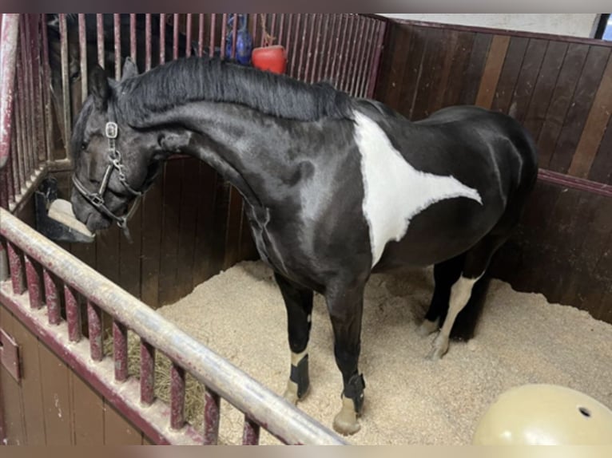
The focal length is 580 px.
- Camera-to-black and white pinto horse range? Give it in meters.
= 2.34
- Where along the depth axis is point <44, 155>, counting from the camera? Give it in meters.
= 2.87
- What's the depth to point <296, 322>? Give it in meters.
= 2.99
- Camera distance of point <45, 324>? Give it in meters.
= 2.16
